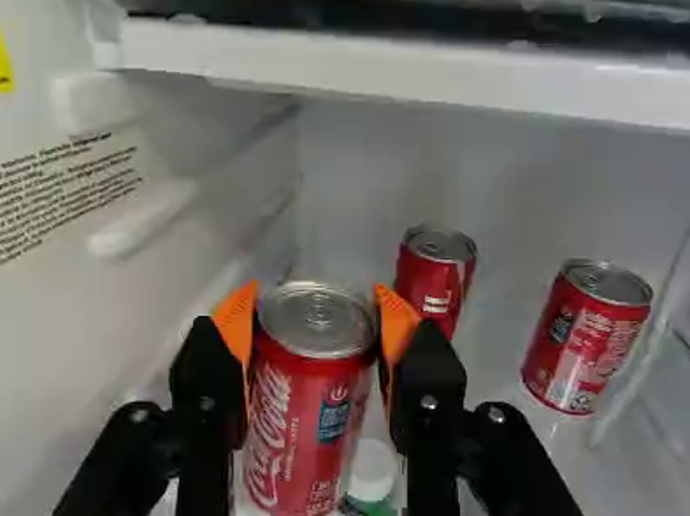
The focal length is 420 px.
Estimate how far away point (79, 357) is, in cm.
16.9
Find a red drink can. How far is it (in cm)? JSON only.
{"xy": [436, 265], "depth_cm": 29.8}
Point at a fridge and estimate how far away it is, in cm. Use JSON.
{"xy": [104, 60], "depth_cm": 15.0}
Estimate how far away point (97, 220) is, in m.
0.166
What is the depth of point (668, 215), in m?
0.369
